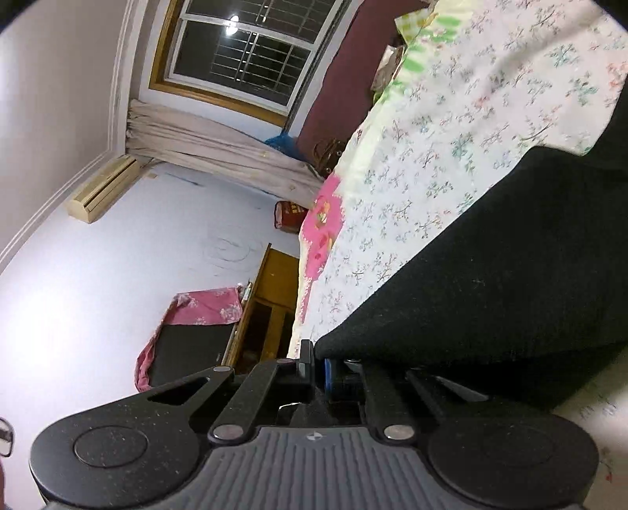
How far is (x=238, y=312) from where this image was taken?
5.473 feet

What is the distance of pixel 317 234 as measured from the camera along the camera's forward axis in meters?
1.177

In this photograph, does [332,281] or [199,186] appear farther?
[199,186]

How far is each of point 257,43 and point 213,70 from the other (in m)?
0.475

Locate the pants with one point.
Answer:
(510, 267)

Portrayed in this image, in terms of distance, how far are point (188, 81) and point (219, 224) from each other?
57.51 inches

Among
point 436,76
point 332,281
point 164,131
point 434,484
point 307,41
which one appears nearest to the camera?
point 434,484

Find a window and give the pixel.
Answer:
(243, 55)

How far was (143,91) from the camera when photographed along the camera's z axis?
2006 mm

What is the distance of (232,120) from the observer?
2229 millimetres

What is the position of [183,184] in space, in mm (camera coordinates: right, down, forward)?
(-1209, -833, 2414)

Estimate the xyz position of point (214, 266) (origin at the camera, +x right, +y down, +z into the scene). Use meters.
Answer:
(-0.722, -0.064, 2.042)

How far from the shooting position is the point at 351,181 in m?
0.893

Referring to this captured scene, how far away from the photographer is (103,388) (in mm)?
1237

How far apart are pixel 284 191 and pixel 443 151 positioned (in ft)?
6.712

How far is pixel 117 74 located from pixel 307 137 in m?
1.833

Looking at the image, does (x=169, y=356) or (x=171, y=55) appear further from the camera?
(x=171, y=55)

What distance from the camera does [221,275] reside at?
2.017 metres

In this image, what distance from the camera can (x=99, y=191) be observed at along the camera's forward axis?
189.0 cm
